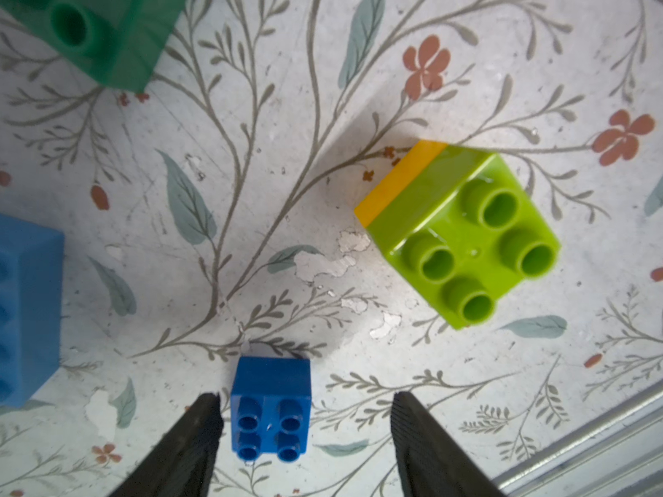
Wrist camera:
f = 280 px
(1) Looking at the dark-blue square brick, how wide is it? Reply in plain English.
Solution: The width across the dark-blue square brick works out to 3.0 centimetres.
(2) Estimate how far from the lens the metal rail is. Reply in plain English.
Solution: The distance between the lens and the metal rail is 13.9 centimetres.
